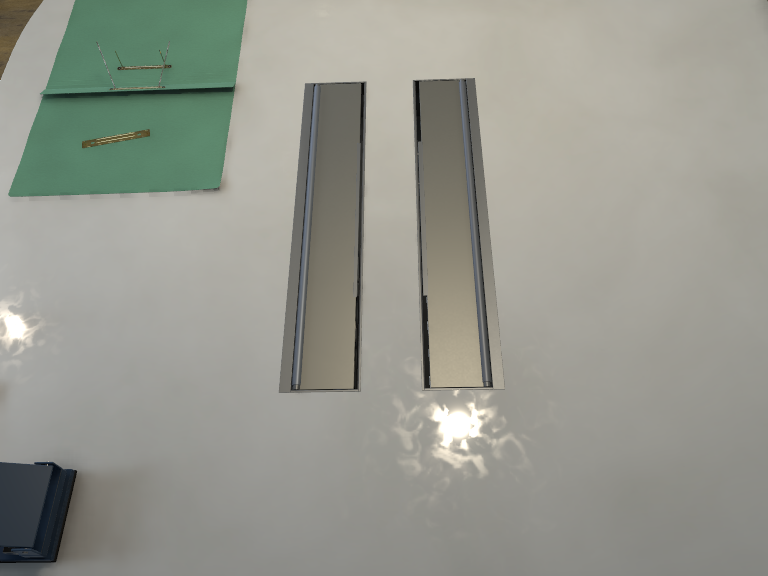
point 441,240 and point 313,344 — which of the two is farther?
point 441,240

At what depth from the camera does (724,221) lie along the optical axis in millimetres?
1052

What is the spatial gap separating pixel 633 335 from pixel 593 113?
424mm

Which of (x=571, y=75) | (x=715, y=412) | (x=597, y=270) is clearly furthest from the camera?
(x=571, y=75)

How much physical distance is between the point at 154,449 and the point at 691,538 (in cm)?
67.3

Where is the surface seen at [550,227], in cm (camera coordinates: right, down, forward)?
(25.5, -9.3, 105.9)

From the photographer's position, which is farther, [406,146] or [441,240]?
[406,146]

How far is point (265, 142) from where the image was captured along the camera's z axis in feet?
3.852

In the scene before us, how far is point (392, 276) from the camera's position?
1025mm

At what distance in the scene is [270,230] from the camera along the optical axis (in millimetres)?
1078

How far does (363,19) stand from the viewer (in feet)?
4.363

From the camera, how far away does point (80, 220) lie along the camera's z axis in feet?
3.619

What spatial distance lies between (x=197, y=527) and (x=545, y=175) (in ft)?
2.395

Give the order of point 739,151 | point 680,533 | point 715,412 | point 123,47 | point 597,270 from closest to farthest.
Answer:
point 680,533
point 715,412
point 597,270
point 739,151
point 123,47

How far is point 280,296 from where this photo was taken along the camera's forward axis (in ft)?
3.328

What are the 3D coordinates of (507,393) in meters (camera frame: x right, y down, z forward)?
(0.164, 0.140, 0.922)

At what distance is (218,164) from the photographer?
45.31 inches

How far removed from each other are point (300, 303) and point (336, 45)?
1.834 ft

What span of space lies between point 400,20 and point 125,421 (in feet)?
2.893

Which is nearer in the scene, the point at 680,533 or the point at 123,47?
the point at 680,533

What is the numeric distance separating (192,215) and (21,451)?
418 mm

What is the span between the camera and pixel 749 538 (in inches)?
32.11

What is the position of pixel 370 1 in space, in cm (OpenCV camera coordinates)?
(-2.6, -56.2, 135.7)
